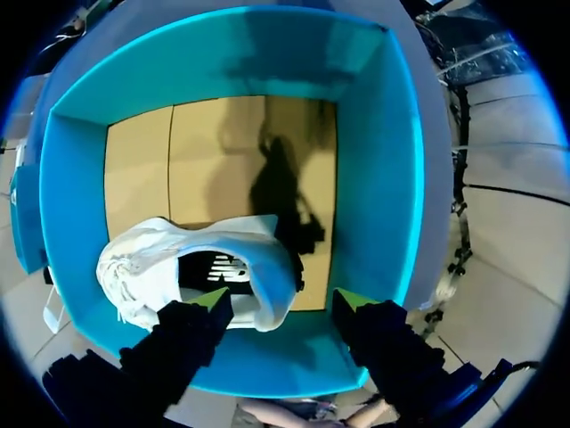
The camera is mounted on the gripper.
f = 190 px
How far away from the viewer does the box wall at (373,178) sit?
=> Close to 13.1 cm.
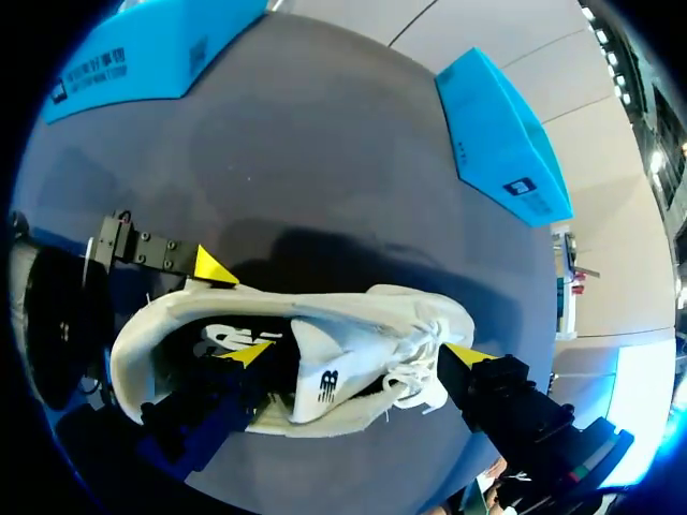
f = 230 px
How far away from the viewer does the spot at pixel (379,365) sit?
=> Close to 11.7 cm.
